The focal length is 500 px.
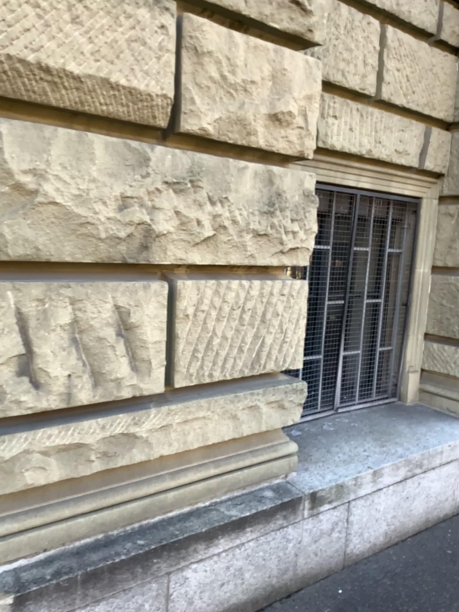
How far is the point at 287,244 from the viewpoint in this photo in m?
2.30

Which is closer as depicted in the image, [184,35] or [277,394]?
[184,35]

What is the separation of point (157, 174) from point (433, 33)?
2.63m

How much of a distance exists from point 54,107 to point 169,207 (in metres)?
0.52

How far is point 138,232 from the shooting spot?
1857 millimetres

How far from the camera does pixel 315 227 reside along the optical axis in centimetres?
303

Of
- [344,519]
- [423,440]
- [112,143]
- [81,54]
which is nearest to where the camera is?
[81,54]

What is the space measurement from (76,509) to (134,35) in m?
1.71

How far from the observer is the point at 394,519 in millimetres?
2914

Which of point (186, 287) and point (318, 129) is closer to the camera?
point (186, 287)

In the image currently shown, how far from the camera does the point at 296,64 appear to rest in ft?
7.34

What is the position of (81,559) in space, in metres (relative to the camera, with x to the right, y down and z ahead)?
(-0.53, 0.93, 1.80)

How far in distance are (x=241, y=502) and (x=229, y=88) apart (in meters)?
1.78

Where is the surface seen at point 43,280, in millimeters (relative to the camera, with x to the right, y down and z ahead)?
(-640, -67, 1735)

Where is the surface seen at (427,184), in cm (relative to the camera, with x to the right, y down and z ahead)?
(144, -83, 363)

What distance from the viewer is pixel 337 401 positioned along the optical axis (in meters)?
3.50

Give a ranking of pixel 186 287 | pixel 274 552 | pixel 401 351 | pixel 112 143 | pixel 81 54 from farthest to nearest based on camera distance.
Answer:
pixel 401 351, pixel 274 552, pixel 186 287, pixel 112 143, pixel 81 54

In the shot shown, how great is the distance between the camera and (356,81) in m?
2.98

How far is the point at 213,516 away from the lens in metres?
2.13

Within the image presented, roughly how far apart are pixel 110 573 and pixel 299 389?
1144 mm

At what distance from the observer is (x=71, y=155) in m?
1.68

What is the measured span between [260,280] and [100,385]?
0.85m

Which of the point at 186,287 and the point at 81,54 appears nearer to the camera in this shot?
the point at 81,54
